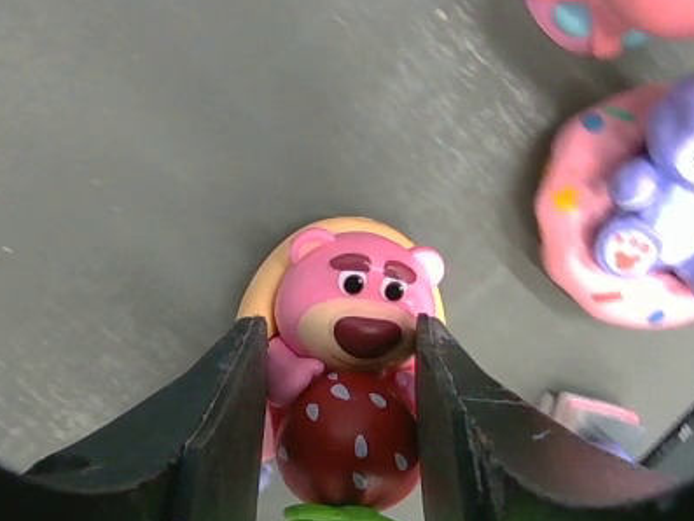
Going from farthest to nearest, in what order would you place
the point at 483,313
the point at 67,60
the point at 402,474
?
1. the point at 483,313
2. the point at 67,60
3. the point at 402,474

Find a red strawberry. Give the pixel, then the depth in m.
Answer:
[348, 443], 0.133 m

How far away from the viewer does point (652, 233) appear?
15.4 cm

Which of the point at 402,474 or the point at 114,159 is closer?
the point at 402,474

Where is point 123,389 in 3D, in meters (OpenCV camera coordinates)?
(-0.059, 0.034, 0.178)

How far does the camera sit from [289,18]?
0.557ft

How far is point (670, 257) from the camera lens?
164 millimetres

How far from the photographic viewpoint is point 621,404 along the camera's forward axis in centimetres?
19.6

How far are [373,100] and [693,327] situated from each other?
11.2 centimetres

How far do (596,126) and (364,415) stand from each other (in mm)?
90

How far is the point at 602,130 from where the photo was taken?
0.541ft

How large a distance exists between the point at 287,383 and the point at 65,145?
0.271 ft

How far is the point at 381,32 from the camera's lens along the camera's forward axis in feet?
0.568

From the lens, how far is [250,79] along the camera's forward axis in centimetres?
17.1

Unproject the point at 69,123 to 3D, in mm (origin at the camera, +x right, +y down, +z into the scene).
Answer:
(-69, -34, 167)

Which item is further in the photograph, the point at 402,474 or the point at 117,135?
the point at 117,135

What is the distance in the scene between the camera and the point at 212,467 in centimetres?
8.7

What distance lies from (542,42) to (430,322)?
0.087m
